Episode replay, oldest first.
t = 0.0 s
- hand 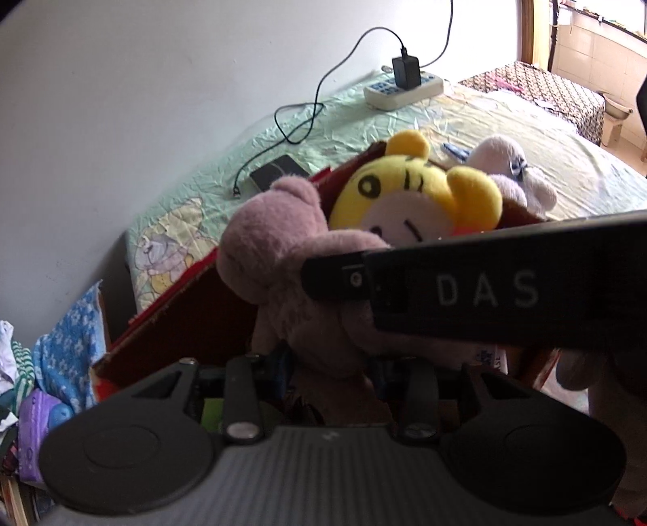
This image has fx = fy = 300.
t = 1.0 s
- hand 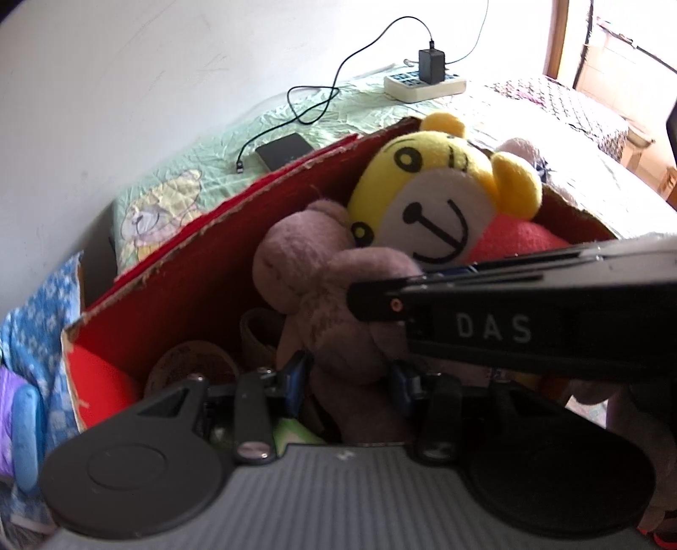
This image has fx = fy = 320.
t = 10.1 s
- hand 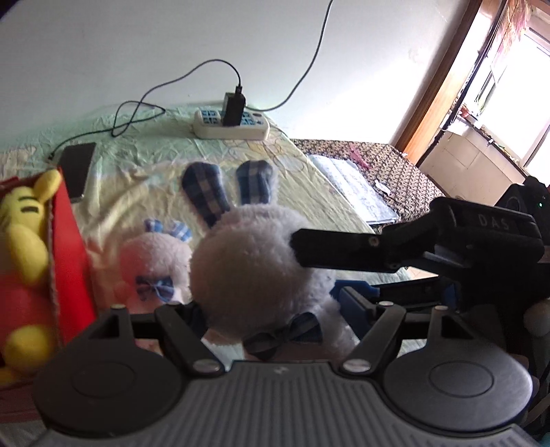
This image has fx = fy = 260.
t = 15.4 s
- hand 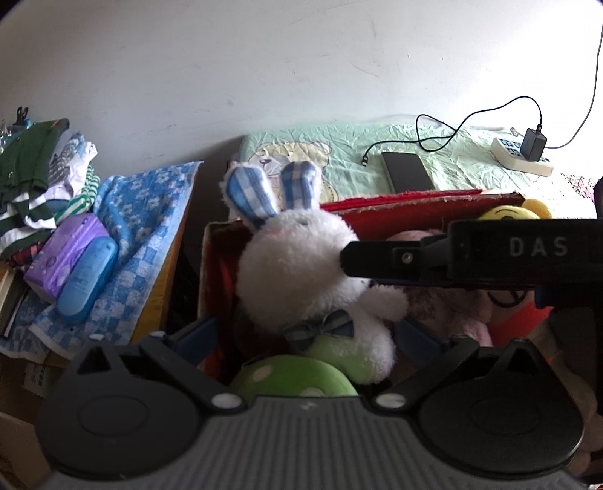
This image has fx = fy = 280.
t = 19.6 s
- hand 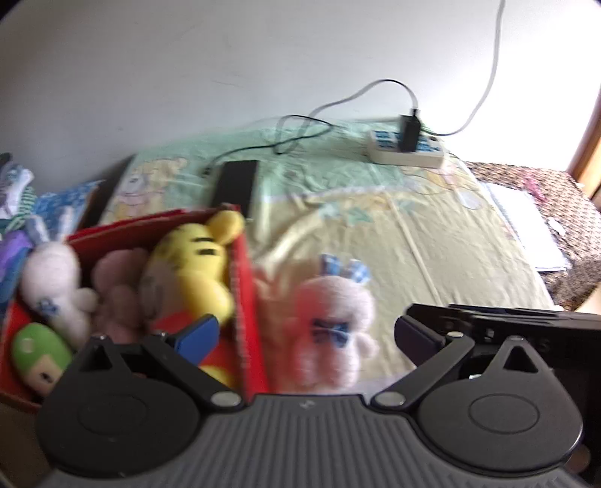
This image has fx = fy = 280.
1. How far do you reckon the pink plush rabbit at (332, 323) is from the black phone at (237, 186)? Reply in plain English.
The straight-line distance between the pink plush rabbit at (332, 323) and the black phone at (237, 186) is 30.7 cm.
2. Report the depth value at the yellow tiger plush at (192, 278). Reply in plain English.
The yellow tiger plush at (192, 278) has a depth from the camera of 18.1 cm.
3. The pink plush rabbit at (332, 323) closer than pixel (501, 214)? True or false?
true
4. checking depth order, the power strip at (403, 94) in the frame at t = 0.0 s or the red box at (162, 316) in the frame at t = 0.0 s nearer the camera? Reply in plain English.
Weighing the power strip at (403, 94) in the frame at t = 0.0 s against the red box at (162, 316) in the frame at t = 0.0 s for camera distance, the nearer is the red box.
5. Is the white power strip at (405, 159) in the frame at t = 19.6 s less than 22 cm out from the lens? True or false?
false
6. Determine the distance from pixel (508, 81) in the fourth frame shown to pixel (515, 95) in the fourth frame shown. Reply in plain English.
Between pixel (508, 81) in the fourth frame shown and pixel (515, 95) in the fourth frame shown, the distance is 5.4 cm.
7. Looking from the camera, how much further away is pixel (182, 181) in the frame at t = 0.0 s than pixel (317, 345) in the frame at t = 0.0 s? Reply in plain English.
The depth of pixel (182, 181) in the frame at t = 0.0 s exceeds that of pixel (317, 345) in the frame at t = 0.0 s by 41.1 cm.
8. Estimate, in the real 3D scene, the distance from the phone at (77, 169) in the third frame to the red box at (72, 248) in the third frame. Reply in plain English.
Straight-line distance, the phone at (77, 169) in the third frame to the red box at (72, 248) in the third frame: 24.3 cm.
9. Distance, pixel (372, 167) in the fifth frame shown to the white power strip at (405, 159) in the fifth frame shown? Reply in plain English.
The actual distance between pixel (372, 167) in the fifth frame shown and the white power strip at (405, 159) in the fifth frame shown is close to 7.1 cm.
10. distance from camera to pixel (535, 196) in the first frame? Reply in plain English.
Pixel (535, 196) in the first frame appears at a camera distance of 28.7 cm.
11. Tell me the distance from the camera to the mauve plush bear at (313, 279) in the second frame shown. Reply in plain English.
The camera's distance to the mauve plush bear at (313, 279) in the second frame shown comes out to 16.4 cm.
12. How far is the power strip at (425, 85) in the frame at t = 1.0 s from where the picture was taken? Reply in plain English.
Along the camera's viewing axis, the power strip at (425, 85) in the frame at t = 1.0 s is 49.8 cm out.
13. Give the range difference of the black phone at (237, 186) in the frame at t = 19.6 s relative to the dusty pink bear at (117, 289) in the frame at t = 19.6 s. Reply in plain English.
The black phone at (237, 186) in the frame at t = 19.6 s is farther from the camera than the dusty pink bear at (117, 289) in the frame at t = 19.6 s by 25.2 cm.
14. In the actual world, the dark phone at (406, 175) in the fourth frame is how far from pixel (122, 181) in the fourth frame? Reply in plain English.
As the crow flies, the dark phone at (406, 175) in the fourth frame to pixel (122, 181) in the fourth frame is 57.2 cm.
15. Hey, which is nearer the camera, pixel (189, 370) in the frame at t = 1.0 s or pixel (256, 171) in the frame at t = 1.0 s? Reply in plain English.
Of pixel (189, 370) in the frame at t = 1.0 s and pixel (256, 171) in the frame at t = 1.0 s, nearest the camera position is pixel (189, 370) in the frame at t = 1.0 s.
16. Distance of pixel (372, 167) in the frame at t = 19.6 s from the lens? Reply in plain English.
Pixel (372, 167) in the frame at t = 19.6 s lies at roughly 51.8 cm from the camera.
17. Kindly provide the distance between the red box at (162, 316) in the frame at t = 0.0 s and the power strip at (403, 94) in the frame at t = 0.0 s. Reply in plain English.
A straight line from the red box at (162, 316) in the frame at t = 0.0 s to the power strip at (403, 94) in the frame at t = 0.0 s would be 55.6 cm long.
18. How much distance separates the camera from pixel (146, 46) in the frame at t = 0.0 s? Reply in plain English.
Along the camera's viewing axis, pixel (146, 46) in the frame at t = 0.0 s is 33.1 cm out.
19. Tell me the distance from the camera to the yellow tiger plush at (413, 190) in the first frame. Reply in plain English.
The scene depth at the yellow tiger plush at (413, 190) in the first frame is 17.3 cm.
